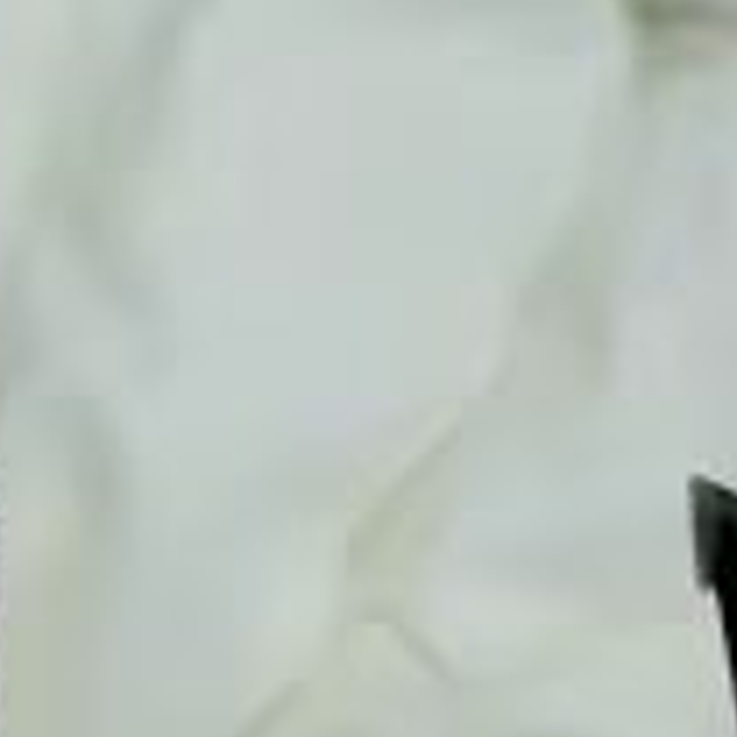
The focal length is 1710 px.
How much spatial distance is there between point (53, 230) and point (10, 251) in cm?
1.0

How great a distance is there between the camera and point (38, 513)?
1.163ft

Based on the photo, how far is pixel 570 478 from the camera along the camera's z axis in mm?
380

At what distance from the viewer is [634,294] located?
38.6cm

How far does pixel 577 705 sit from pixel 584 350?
0.079 metres

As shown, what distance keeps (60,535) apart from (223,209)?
0.252 ft

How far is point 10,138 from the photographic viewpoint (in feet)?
1.177

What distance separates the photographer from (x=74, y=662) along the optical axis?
35.8 cm

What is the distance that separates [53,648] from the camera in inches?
14.06

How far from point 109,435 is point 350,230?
2.69 inches

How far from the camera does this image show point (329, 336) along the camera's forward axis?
36.7 cm

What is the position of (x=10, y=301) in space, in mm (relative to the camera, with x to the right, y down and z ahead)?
(-76, -14, 357)

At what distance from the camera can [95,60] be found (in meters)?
0.362

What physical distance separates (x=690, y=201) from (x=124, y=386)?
134 mm

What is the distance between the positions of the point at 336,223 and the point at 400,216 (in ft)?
0.047

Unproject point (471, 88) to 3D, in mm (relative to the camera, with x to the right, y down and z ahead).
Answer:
(23, -62, 375)

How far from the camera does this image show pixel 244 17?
0.363 meters

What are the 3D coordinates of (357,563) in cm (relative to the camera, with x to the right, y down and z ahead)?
(-0.2, 4.2, 37.2)
